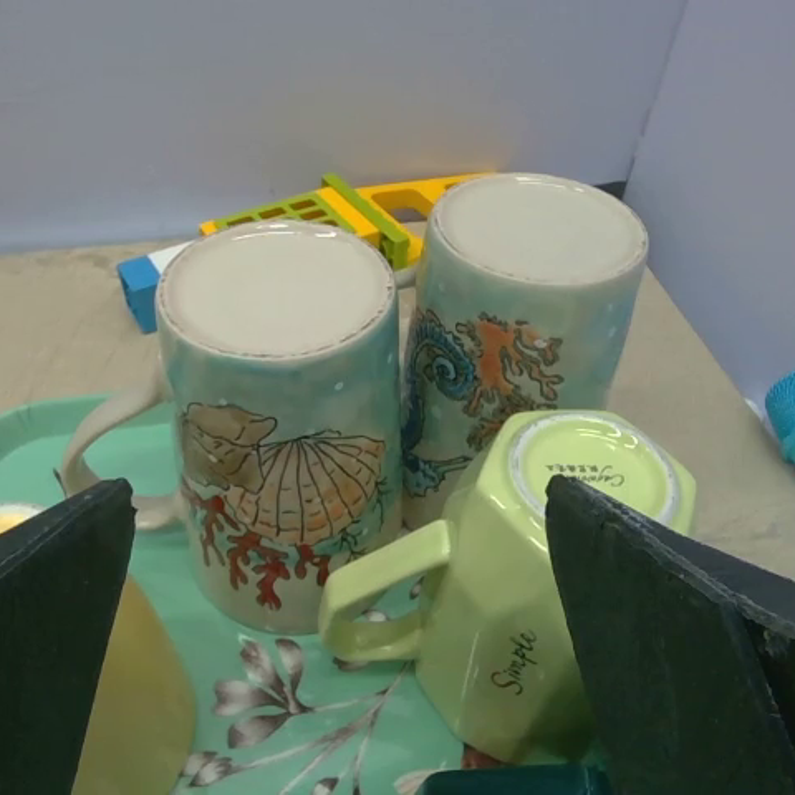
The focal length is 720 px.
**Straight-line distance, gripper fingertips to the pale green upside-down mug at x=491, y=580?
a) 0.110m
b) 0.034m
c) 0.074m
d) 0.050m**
c

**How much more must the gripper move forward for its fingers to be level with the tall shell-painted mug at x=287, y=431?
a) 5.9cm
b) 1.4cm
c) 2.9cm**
a

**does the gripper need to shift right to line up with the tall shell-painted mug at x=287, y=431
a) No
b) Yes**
a

